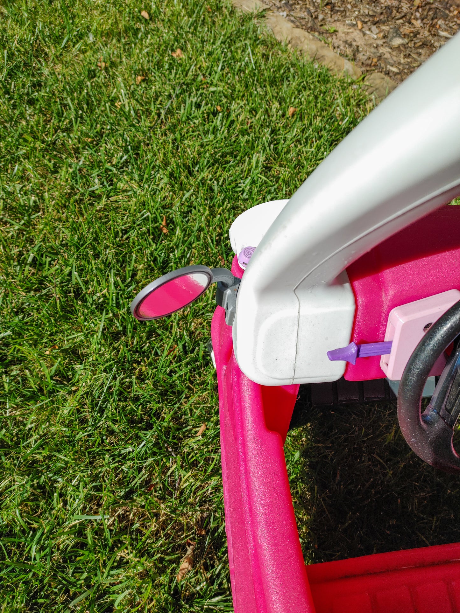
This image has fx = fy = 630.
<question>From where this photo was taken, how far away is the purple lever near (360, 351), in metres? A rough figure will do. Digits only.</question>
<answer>0.66</answer>
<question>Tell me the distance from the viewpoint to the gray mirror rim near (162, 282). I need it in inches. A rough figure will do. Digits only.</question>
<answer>25</answer>
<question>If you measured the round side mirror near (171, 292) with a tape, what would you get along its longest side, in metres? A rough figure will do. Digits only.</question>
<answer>0.10</answer>
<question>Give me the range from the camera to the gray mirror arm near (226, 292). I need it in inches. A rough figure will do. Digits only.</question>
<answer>28</answer>
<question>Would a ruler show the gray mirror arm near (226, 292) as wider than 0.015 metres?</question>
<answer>yes</answer>
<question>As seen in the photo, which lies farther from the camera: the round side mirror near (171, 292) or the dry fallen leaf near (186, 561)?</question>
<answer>dry fallen leaf</answer>
